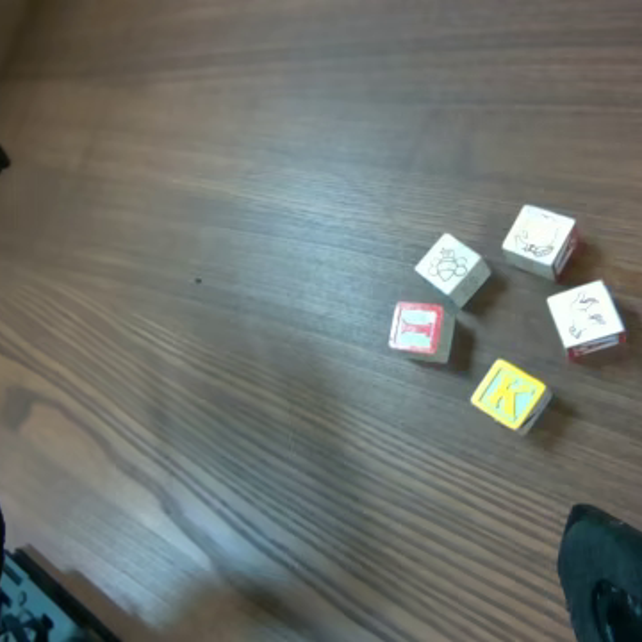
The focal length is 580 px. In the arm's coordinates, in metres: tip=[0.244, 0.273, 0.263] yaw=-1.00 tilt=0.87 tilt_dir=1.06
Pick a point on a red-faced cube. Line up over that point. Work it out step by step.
Red-faced cube: at (419, 327)
Spot straight below the gripper: (520, 516)
Offset right in the picture ≈ -0.041 m
Offset up in the picture ≈ 0.108 m
Picture right, in the arm's axes = (cos(yaw), sin(yaw)) = (cos(-1.00), sin(-1.00)) = (0.540, -0.841)
Picture up, in the arm's axes = (-sin(yaw), cos(yaw)) = (0.841, 0.540)
Move = offset right · picture right + offset up · picture up = -0.041 · (0.540, -0.841) + 0.108 · (0.841, 0.540) = (0.069, 0.093) m
New position = tip + move = (0.244, 0.273) + (0.069, 0.093) = (0.313, 0.366) m
Distance to move = √(0.069² + 0.093²) = 0.116 m
Already lined up (within 0.02 m)? 0.116 ≥ 0.02, so no
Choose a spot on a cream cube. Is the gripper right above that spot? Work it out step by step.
Cream cube: at (452, 266)
Spot straight below the gripper: (520, 516)
Offset right in the picture ≈ -0.019 m
Offset up in the picture ≈ 0.143 m
Picture right, in the arm's axes = (cos(yaw), sin(yaw)) = (cos(-1.00), sin(-1.00)) = (0.540, -0.841)
Picture up, in the arm's axes = (-sin(yaw), cos(yaw)) = (0.841, 0.540)
Move = offset right · picture right + offset up · picture up = -0.019 · (0.540, -0.841) + 0.143 · (0.841, 0.540) = (0.110, 0.093) m
New position = tip + move = (0.244, 0.273) + (0.110, 0.093) = (0.354, 0.366) m
Distance to move = √(0.110² + 0.093²) = 0.144 m
Lined up (within 0.02 m)? 0.144 ≥ 0.02, so no
